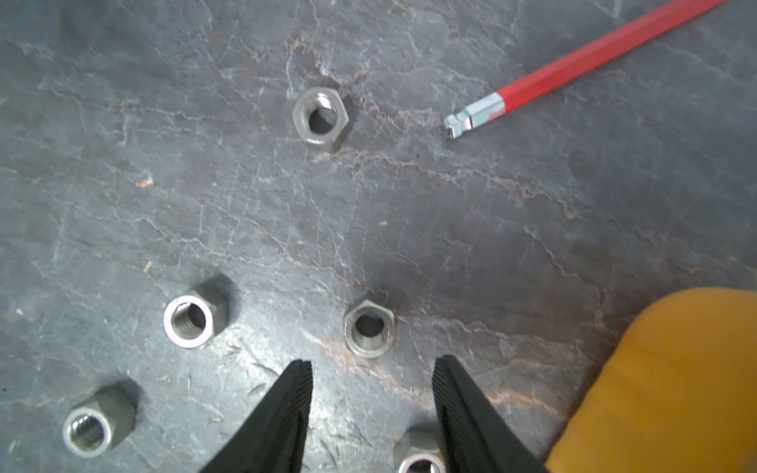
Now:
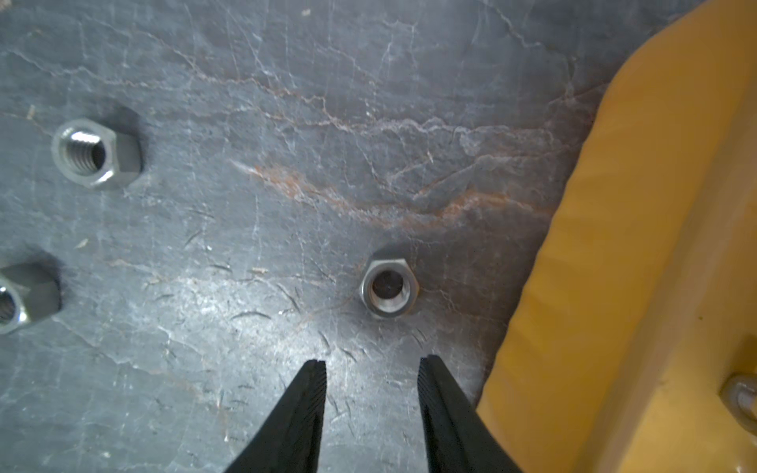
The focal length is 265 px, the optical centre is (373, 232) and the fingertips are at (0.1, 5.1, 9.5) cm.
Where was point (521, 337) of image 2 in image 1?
out of view
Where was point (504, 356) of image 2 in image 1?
out of view
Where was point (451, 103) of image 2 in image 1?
[494, 312]
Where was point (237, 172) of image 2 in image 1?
[304, 340]
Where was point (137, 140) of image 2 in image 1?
[227, 301]
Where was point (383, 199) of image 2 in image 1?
[425, 382]
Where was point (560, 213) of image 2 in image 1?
[578, 420]
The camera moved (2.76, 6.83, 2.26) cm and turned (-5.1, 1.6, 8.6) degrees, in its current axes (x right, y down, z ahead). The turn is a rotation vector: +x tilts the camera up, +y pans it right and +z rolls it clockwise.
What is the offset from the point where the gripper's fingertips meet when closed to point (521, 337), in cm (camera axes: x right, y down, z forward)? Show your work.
In image 1: out of view, so can't triangulate
Estimated depth ≈ 10.9 cm
Right of the camera ≈ 6.1 cm
Down from the camera ≈ 4.1 cm
Offset = (right, down, depth) - fingertips = (6.1, 4.1, 10.9) - (0.1, 5.1, 9.5) = (6.0, -1.0, 1.4) cm
If I closed now, would that point be between the fingertips? no
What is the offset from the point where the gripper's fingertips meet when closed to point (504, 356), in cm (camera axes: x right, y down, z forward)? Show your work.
In image 1: out of view, so can't triangulate
Estimated depth ≈ 11.7 cm
Right of the camera ≈ 5.8 cm
Down from the camera ≈ 5.1 cm
Offset = (right, down, depth) - fingertips = (5.8, 5.1, 11.7) - (0.1, 5.1, 9.5) = (5.7, 0.0, 2.2) cm
If I closed now, would that point be between the fingertips? no
